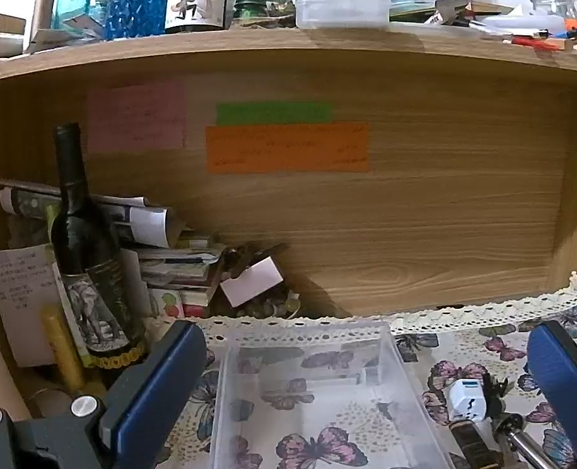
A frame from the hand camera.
Of the two, the adapter at pixel column 465, row 403 and the spot at pixel column 429, row 292, the farther is the spot at pixel column 429, row 292.
In terms of distance to the camera, between the dark wine bottle at pixel column 90, row 261 and the butterfly cloth at pixel column 494, row 349 the larger belongs to the butterfly cloth.
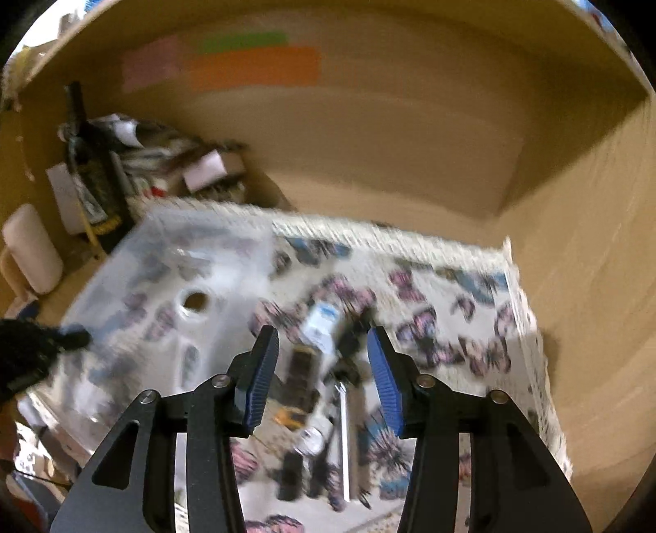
Of the two, the butterfly cloth at pixel column 451, row 328 and the spot at pixel column 286, row 395, the farther is the butterfly cloth at pixel column 451, row 328.
In terms of distance to the camera, between the spot at pixel column 159, row 192 and the spot at pixel column 425, row 70 the larger belongs to the spot at pixel column 159, row 192.
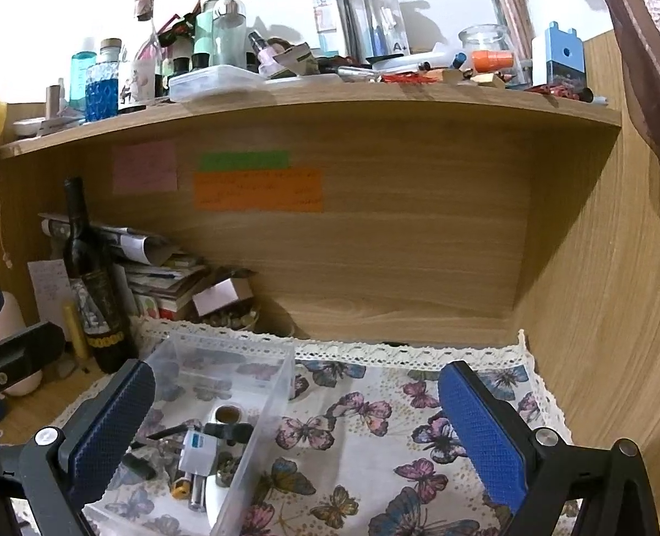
Of the two, the spot at pixel column 330, row 282 and the spot at pixel column 352, row 437, the farther is the spot at pixel column 330, row 282.
In terms of distance to the camera, between the spot at pixel column 476, row 124 and the spot at pixel column 363, row 89 the larger belongs to the spot at pixel column 476, row 124.
